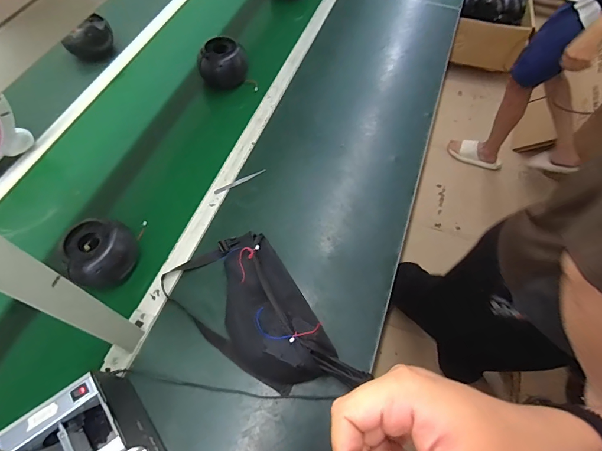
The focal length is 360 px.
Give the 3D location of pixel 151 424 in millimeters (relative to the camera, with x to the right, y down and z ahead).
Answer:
(-248, 330, 591)

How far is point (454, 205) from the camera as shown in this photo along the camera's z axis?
178.3 centimetres

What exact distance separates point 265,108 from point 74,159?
23.73 inches

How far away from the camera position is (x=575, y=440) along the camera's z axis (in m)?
0.21

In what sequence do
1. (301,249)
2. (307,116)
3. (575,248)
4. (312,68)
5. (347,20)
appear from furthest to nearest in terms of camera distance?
(347,20), (312,68), (307,116), (301,249), (575,248)

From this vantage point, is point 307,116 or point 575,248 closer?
point 575,248

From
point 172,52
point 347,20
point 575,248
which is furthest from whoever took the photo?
point 172,52

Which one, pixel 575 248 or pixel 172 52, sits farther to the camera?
pixel 172 52

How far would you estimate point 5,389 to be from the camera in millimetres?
638

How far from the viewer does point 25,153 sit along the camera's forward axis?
2.822 feet

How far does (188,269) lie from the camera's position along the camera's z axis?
0.73 metres

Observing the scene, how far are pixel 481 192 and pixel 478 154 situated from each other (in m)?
0.29

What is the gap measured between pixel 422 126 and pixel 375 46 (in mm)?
360

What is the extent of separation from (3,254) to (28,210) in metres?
0.78

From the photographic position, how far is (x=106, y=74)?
1011 millimetres

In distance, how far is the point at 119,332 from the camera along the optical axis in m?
0.57

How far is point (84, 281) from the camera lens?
647mm

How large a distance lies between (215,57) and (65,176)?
563 mm

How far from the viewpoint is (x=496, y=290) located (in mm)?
688

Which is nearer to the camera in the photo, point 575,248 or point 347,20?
point 575,248

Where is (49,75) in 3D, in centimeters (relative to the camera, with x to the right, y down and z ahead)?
(-68.7, -41.0, 97.0)

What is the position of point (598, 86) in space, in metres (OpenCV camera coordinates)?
(1.383, -0.646, 1.692)

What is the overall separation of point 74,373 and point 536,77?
5.763 ft
